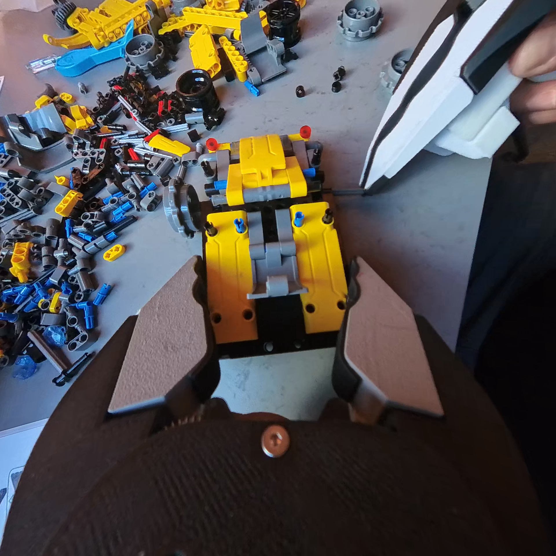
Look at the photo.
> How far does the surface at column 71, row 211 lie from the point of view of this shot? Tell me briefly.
Roughly 7.3 in.
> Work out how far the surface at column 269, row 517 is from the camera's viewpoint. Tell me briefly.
I'd estimate 1.6 in.
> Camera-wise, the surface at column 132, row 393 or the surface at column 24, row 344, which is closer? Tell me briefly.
That's the surface at column 132, row 393.
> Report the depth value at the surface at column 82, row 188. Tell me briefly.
It's 7.6 in away.
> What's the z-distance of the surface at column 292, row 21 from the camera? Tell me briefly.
Its depth is about 7.9 in.
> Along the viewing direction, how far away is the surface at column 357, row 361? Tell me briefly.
The camera is 2.8 in from the surface at column 357, row 361.
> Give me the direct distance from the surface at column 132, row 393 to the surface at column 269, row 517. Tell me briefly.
Approximately 1.8 in.
